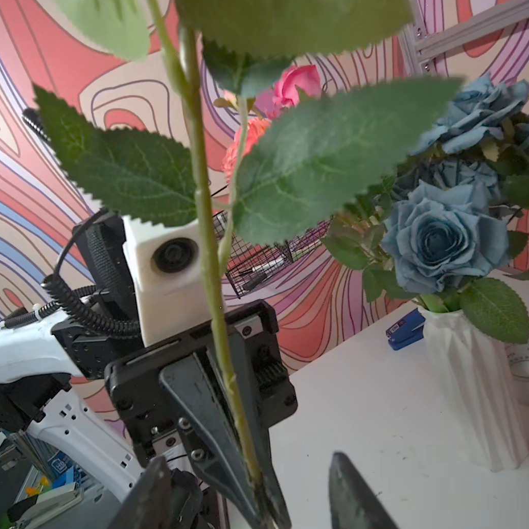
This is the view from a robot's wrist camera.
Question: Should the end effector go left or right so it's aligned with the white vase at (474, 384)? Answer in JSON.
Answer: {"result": "right"}

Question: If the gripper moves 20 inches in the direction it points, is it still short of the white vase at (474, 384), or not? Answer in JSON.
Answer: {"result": false}

